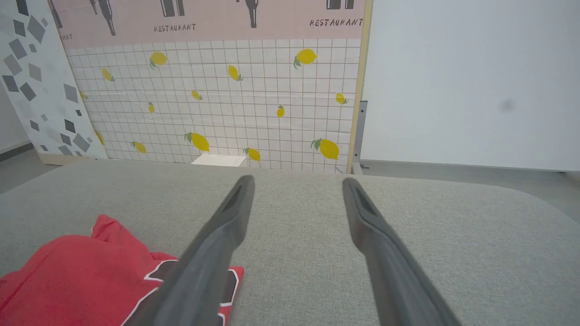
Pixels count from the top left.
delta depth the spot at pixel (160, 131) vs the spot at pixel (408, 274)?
0.983 m
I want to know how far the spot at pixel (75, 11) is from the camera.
0.855 m
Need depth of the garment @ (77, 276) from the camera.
0.196 m
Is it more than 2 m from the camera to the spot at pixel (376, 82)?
no
